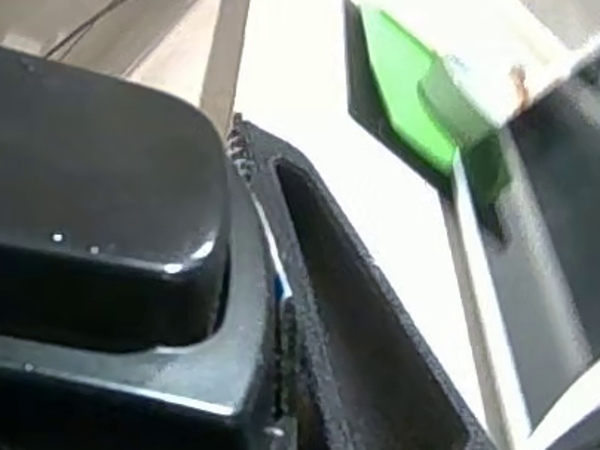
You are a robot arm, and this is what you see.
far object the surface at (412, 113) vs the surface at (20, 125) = the surface at (412, 113)
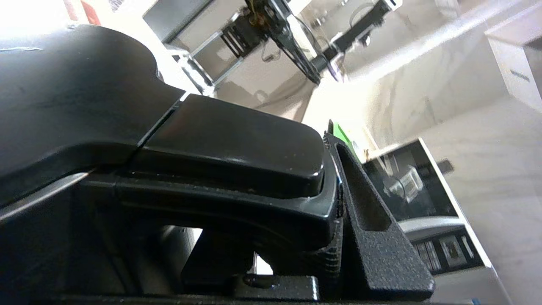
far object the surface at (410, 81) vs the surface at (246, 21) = the surface at (410, 81)
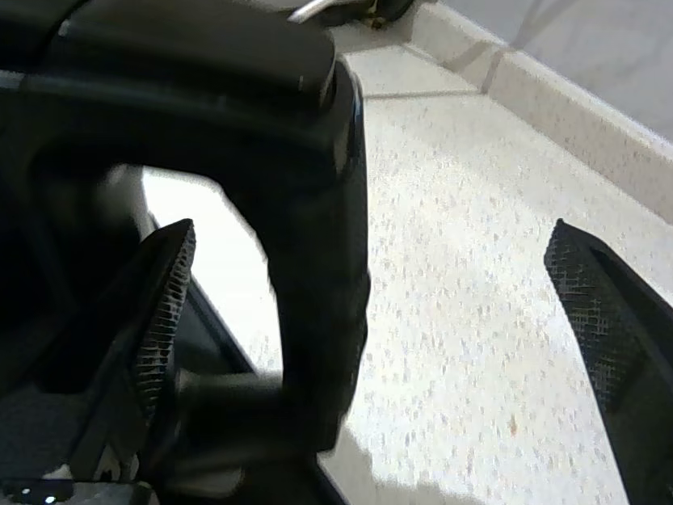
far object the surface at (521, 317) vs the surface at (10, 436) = the surface at (521, 317)
